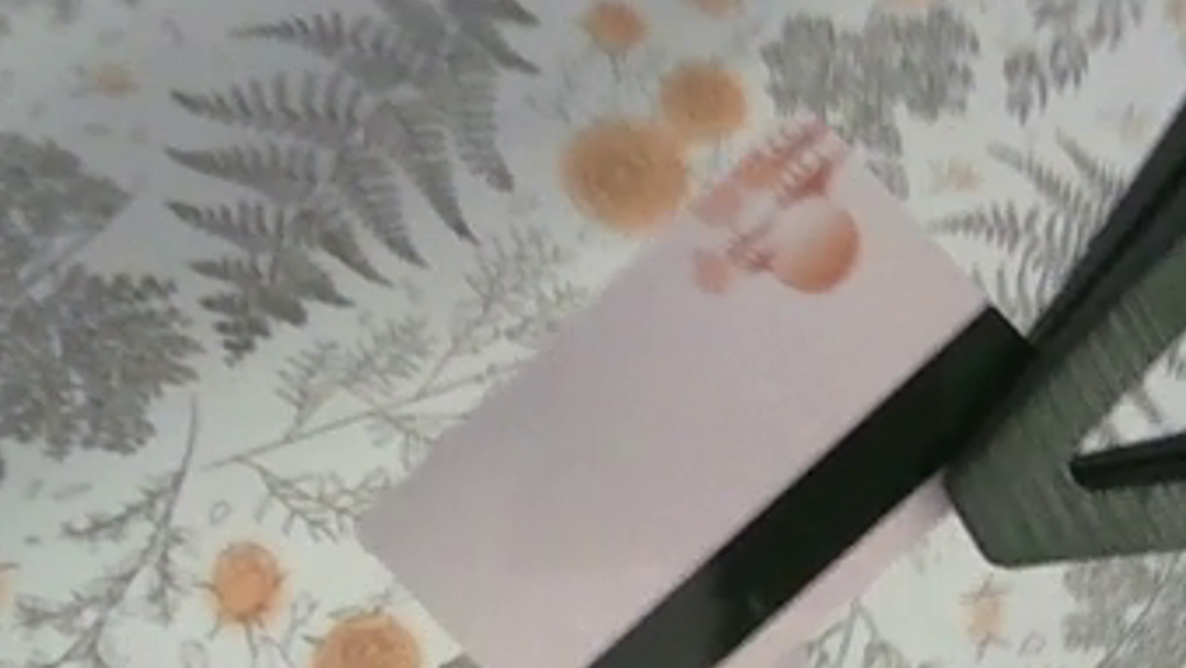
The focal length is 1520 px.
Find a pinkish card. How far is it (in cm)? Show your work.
Location: (676, 491)
Opposite edges: (578, 316), (845, 602)
Apparent size = √((845 - 578)² + (602 - 316)²) = 391 px
True size ≈ 5.2 cm
Distance = focal length × true size / apparent size = 1520 × 5.2 / 391 = 20.2 cm
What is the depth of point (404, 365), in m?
0.441
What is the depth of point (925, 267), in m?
0.198
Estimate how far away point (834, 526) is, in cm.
20.1
